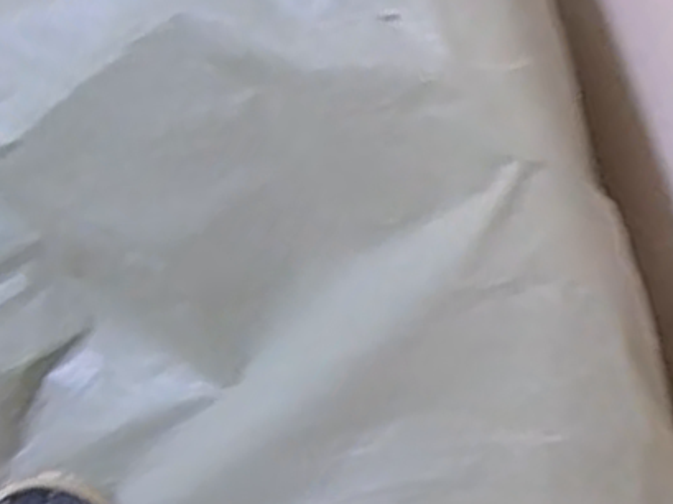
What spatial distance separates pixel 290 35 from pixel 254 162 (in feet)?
0.203

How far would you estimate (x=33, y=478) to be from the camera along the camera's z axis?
59.5 cm

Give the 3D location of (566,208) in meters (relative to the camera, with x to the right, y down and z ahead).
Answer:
(0.097, -0.018, 0.480)

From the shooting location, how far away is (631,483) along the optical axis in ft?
1.672

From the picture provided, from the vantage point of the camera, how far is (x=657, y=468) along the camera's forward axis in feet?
1.710

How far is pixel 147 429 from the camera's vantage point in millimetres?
593

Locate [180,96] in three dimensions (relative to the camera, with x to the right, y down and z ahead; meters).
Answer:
(-0.070, -0.069, 0.487)

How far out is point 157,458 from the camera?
1.958 feet

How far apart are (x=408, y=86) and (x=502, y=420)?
16.1 cm

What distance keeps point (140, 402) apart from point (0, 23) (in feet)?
0.702

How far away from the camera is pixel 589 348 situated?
0.495m

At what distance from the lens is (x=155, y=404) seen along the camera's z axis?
1.936ft

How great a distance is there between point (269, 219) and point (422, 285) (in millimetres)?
76

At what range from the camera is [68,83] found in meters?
0.491

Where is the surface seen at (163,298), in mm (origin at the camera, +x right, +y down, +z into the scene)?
(-86, 23, 545)

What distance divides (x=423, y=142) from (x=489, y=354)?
10.3 cm

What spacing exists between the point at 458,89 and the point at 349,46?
0.161ft

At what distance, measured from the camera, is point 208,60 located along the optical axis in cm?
48.0
